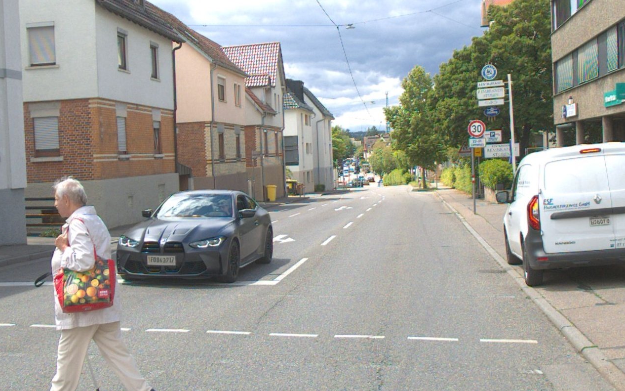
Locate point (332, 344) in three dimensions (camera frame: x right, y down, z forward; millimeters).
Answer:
(183, 1368, 7725)

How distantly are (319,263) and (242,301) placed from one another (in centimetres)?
488

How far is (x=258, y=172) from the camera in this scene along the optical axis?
181 feet

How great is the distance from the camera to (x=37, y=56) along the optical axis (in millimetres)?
26893

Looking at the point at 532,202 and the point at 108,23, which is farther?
the point at 108,23

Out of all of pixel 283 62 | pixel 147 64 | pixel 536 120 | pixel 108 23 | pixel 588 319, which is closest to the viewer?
pixel 588 319

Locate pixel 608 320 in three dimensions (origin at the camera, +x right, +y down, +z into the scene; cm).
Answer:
(299, 120, 832)

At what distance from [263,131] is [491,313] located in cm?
4739

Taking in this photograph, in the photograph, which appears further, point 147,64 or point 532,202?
point 147,64

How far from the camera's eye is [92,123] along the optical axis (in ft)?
87.5

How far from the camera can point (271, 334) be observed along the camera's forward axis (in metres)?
8.28

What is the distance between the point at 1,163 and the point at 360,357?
15506mm

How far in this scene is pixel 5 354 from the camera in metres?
7.33

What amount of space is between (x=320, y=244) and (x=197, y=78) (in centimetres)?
2424

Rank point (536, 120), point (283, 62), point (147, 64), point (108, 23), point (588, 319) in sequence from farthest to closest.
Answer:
point (283, 62)
point (536, 120)
point (147, 64)
point (108, 23)
point (588, 319)

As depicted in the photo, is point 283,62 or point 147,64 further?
point 283,62

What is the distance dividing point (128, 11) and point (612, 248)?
22.5 m

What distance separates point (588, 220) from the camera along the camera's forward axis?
1060 centimetres

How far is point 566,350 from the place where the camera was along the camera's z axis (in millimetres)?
7381

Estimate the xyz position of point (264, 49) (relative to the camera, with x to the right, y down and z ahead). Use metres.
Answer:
(-3.65, -10.70, 60.91)

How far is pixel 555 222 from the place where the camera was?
1061cm

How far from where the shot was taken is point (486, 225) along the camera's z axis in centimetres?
2396

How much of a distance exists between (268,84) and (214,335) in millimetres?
49900
